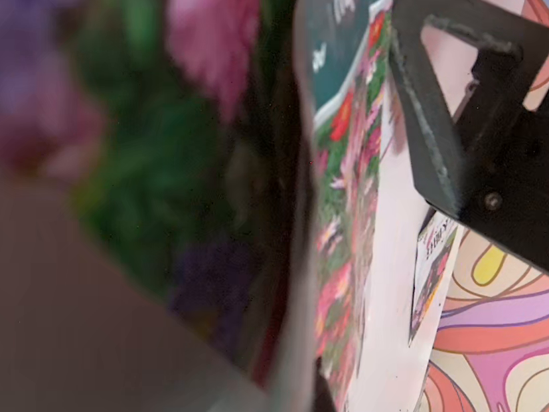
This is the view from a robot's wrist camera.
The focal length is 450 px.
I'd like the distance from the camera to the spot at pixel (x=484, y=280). 0.663 m
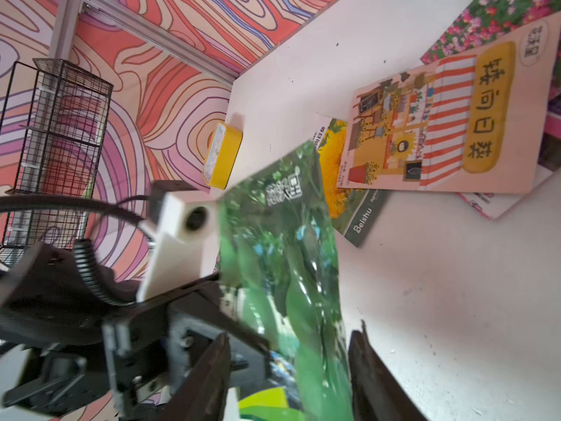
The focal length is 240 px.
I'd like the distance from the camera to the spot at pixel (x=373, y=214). 0.247 m
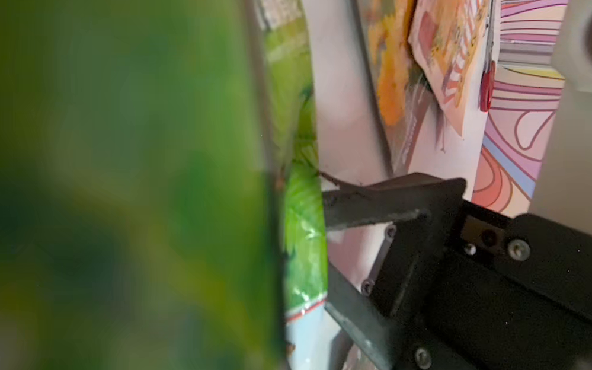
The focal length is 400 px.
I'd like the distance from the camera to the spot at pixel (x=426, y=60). 0.218 m
